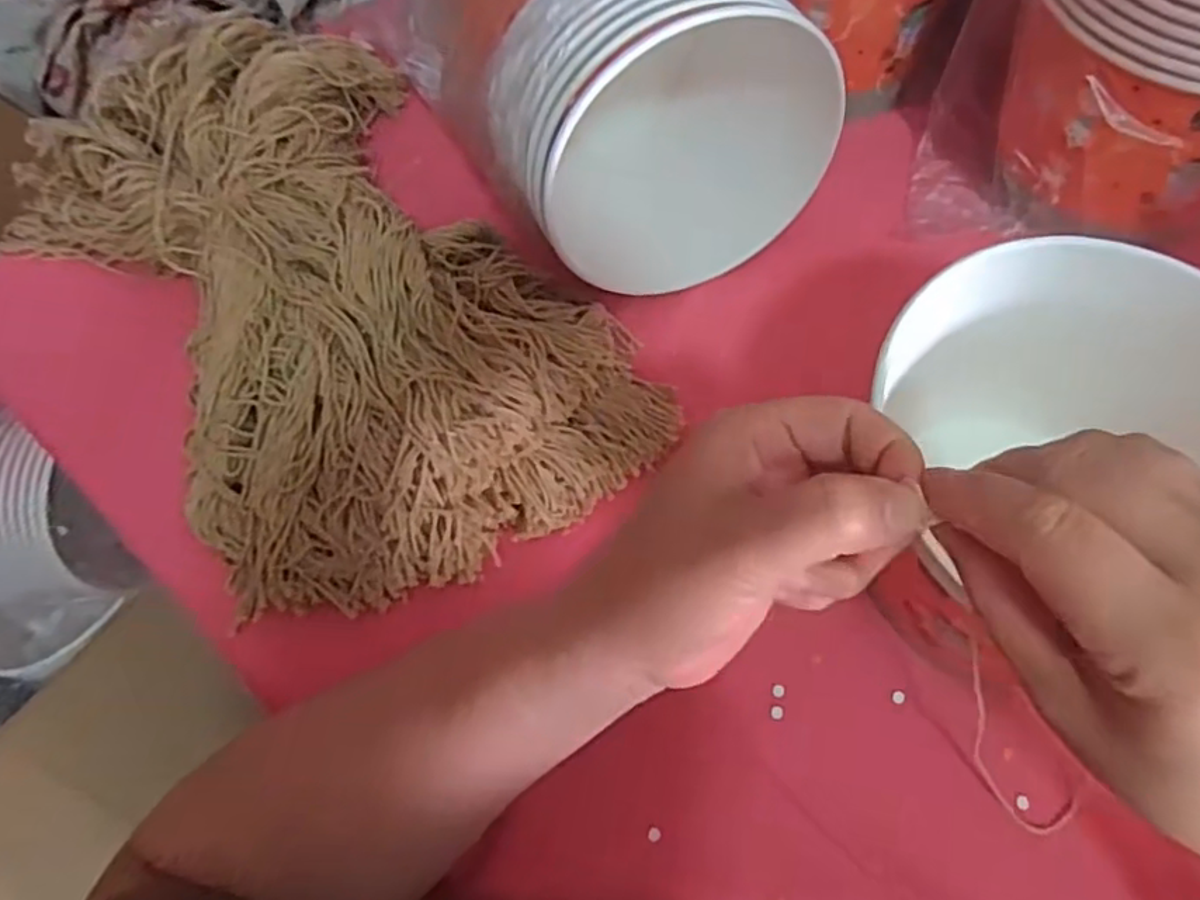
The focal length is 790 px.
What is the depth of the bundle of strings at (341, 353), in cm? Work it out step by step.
Endpoints: (143, 47), (487, 565)
Physical size ≈ 32.7 cm
Size in the image = √((487 − 143)² + (565 − 47)²) = 622 px
Depth = focal length × physical size ÷ size in the image = 790 × 32.7 ÷ 622 = 41.5 cm
